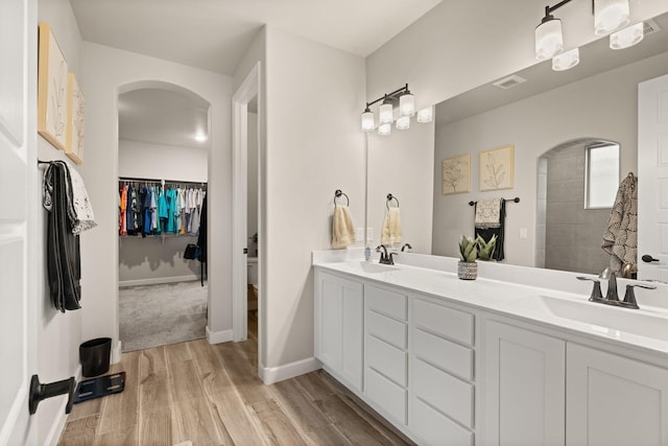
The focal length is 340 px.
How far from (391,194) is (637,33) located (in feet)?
5.50

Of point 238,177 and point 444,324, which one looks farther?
point 238,177

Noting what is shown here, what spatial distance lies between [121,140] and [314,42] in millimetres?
4745

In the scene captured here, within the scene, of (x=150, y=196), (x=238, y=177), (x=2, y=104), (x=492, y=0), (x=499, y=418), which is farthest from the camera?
(x=150, y=196)

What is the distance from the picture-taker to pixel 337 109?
2.81 metres

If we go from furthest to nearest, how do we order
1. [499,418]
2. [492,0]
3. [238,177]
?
[238,177] > [492,0] > [499,418]

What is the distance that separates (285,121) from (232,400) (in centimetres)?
201

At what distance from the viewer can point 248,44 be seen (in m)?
2.80

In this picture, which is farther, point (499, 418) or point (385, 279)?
point (385, 279)

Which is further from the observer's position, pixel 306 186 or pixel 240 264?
pixel 240 264

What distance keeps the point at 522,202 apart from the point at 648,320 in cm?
77

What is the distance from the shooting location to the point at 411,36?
2490 mm

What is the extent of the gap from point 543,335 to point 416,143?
5.46ft

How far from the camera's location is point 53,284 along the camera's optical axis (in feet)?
5.67

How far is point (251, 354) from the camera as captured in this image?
3039 millimetres

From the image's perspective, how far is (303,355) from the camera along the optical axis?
266 centimetres

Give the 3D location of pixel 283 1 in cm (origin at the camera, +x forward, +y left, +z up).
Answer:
(221, 33, 145)

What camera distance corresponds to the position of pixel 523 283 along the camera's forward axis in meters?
1.83

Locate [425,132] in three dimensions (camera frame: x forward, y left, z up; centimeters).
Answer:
(245, -66, 66)

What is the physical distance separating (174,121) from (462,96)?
4211mm

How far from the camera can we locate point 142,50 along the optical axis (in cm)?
287

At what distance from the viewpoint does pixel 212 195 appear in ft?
10.8

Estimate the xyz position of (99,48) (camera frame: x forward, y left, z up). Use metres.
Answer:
(2.79, 1.93, 1.43)
